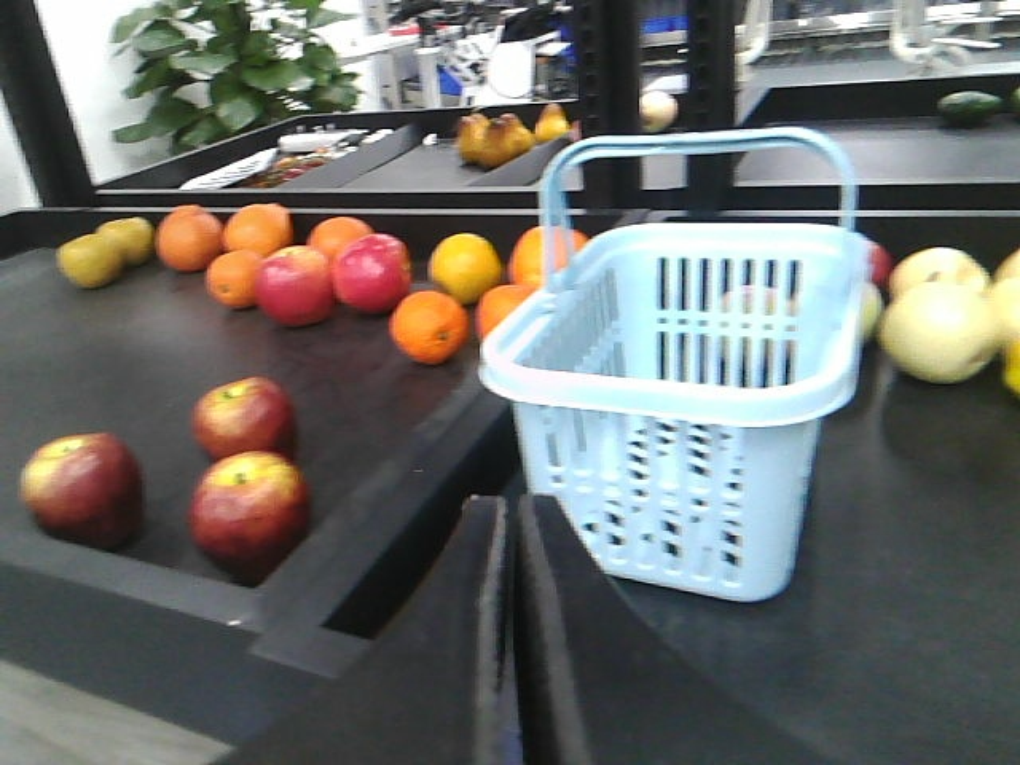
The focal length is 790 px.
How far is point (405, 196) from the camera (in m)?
1.236
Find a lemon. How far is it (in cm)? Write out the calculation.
Location: (90, 258)
Opposite edges: (84, 236), (97, 287)
Apparent size = sqrt((97 - 84)**2 + (287 - 236)**2) = 53 px
True size ~ 7.8 cm
Distance = focal length * true size / apparent size = 790 * 7.8 / 53 = 116.3 cm
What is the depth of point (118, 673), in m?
0.469
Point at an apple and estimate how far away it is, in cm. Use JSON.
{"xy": [249, 517], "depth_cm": 50.1}
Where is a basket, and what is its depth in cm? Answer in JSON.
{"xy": [674, 367], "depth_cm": 67.2}
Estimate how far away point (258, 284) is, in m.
0.926
